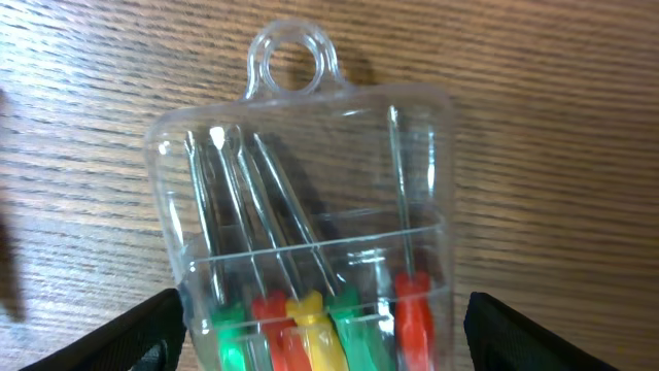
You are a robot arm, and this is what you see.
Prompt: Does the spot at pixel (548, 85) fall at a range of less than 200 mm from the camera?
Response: yep

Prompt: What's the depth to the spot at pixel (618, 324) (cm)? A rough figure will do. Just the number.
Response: 12

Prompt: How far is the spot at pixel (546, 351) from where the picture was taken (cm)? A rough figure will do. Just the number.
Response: 6

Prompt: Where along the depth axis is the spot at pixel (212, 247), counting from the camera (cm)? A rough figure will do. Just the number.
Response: 10

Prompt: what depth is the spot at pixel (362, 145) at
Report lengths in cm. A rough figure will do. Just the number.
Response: 9

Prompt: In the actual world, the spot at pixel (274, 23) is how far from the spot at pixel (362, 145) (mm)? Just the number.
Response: 40

